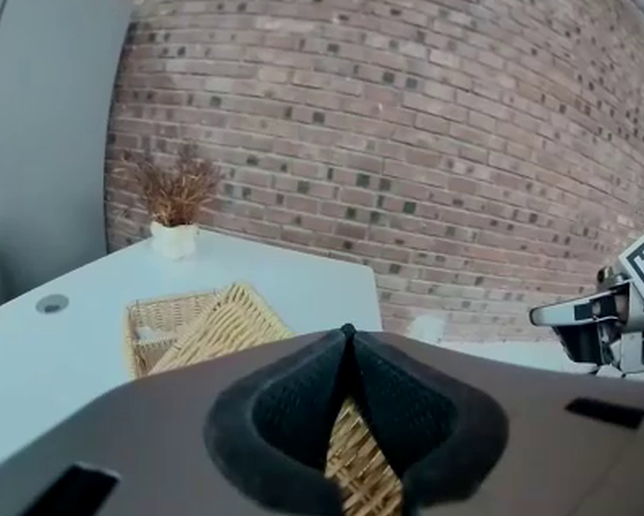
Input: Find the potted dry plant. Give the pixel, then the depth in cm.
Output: [173, 235], 49.9 centimetres
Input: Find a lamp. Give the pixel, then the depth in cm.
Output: Not in view
